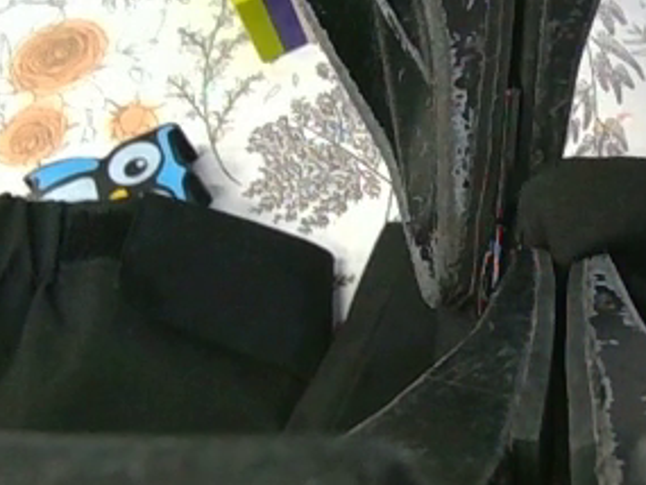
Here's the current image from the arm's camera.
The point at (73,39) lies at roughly 42.4cm from the camera.
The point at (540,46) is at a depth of 14.9cm.
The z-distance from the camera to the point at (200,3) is 41.7cm.
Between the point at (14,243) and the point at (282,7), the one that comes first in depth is the point at (14,243).
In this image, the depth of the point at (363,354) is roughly 28.2cm.
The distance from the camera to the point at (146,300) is 29.4cm.
